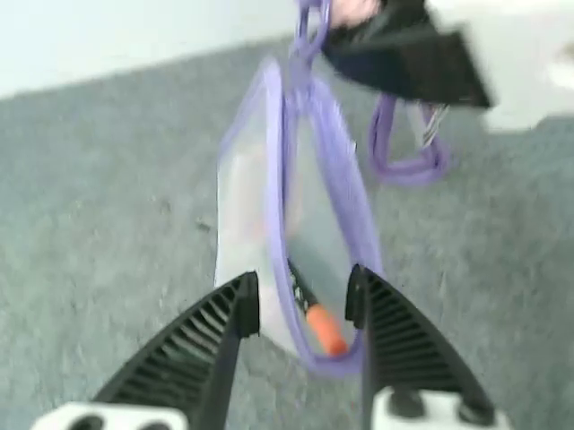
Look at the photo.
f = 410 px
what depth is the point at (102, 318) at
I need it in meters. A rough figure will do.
About 0.31 meters from the camera.
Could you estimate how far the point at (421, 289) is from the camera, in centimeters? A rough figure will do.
34 centimeters, roughly.
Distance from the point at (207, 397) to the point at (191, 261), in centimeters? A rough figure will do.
Estimated: 26 centimeters.
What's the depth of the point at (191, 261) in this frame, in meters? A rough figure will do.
About 0.34 meters.
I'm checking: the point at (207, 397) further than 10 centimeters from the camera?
No
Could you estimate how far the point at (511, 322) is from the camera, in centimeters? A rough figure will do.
It's about 34 centimeters away.
